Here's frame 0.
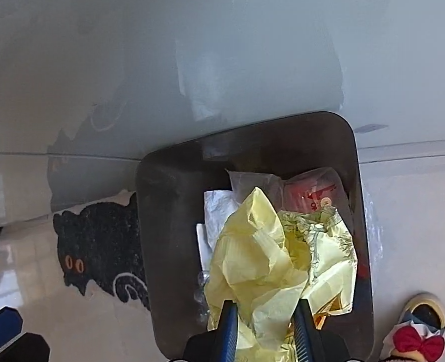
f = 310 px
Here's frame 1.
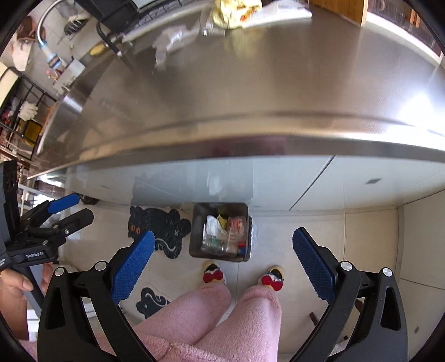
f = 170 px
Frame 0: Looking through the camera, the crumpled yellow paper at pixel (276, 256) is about 11.5 centimeters away.
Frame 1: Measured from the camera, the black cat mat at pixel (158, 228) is 104.3 centimeters away.
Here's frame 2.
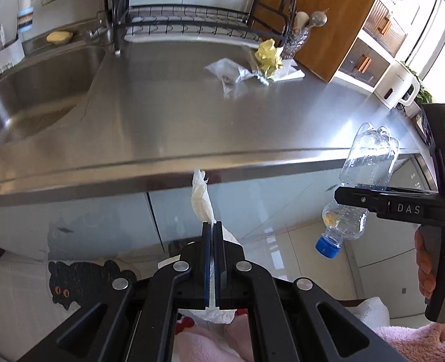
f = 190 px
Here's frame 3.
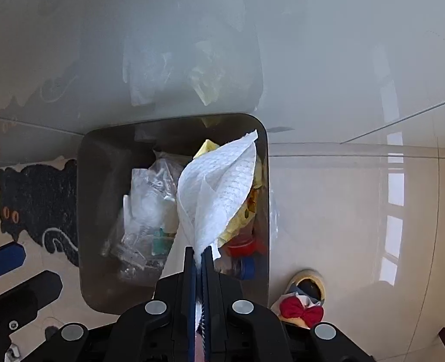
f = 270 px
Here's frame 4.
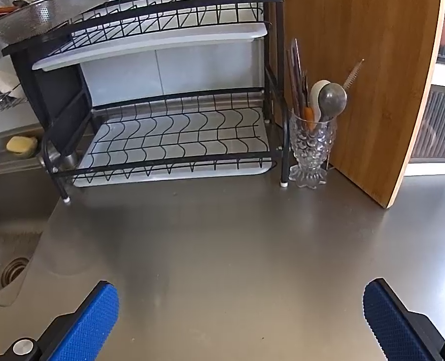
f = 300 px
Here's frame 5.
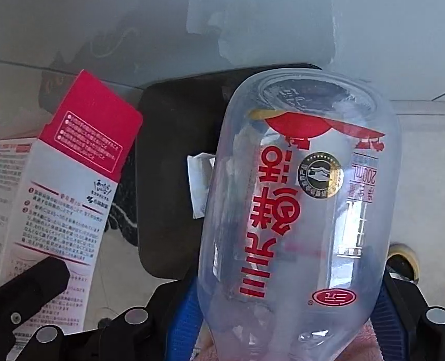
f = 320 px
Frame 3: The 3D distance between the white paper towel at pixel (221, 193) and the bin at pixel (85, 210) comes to 19.6 centimeters.
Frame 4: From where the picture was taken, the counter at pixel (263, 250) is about 41.5 centimeters away.
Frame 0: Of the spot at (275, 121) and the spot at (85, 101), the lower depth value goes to the spot at (85, 101).
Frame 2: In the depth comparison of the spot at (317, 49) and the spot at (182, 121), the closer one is the spot at (182, 121).
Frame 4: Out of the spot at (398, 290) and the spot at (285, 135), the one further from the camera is the spot at (285, 135).
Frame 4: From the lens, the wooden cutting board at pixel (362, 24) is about 35.0 centimeters away.
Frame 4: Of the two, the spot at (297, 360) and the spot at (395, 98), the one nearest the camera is the spot at (297, 360).
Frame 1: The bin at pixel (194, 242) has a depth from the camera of 58.2 centimeters.
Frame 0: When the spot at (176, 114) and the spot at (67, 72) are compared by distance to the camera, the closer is the spot at (67, 72).
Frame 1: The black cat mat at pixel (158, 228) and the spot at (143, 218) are 14.8 centimeters apart.
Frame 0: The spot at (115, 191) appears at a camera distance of 67.8 centimeters.
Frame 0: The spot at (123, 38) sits 10.0 centimeters from the camera.
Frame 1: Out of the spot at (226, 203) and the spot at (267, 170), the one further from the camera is the spot at (226, 203).
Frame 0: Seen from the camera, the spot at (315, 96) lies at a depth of 19.7 centimeters.
